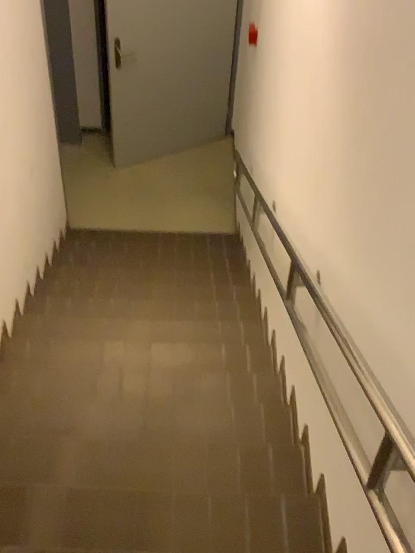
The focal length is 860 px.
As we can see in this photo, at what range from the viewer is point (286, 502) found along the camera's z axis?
254 centimetres

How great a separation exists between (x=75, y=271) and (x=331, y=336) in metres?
2.64

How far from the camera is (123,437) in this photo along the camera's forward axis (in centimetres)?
289

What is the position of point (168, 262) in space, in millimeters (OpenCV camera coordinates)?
(-225, -77, 4999)

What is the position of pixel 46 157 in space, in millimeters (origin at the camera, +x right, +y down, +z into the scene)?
(-879, -649, 4745)

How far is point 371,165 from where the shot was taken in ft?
6.71

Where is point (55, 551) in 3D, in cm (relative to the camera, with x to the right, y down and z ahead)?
(-40, 73, 222)

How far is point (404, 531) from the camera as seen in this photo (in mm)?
1573

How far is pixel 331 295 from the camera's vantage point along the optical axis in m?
2.51

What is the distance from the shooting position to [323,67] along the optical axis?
2.82 metres

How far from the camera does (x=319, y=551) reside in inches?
90.8

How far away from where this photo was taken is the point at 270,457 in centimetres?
280

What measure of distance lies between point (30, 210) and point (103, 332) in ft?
2.65

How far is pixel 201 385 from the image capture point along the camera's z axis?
11.0 ft
